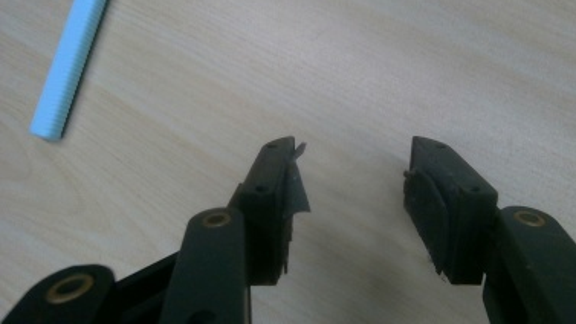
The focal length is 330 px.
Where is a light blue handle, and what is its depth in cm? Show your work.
Pixel: (67, 63)
Edges: (60, 40), (87, 50)
Size in the image = sqrt((87 - 60)^2 + (50 - 40)^2) = 29 px
Real size: about 1.2 cm
Distance = focal length * real size / size in the image = 330 * 1.2 / 29 = 13.7 cm
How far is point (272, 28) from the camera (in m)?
0.14
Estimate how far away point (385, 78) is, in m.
0.13
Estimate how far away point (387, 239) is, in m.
0.12
